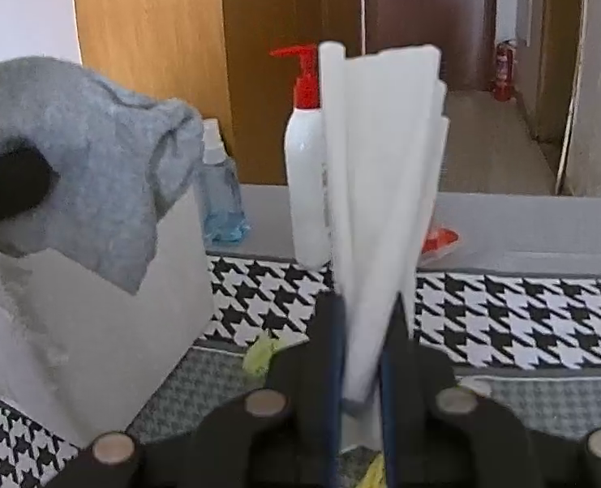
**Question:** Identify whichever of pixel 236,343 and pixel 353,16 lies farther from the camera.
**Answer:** pixel 353,16

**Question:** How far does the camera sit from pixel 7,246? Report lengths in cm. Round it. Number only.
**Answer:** 14

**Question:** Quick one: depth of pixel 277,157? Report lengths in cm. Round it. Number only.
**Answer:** 200

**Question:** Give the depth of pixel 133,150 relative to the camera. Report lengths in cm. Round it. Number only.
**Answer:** 16

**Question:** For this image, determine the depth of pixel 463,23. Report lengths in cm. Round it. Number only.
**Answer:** 335

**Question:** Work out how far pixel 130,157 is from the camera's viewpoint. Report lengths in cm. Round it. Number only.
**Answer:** 16

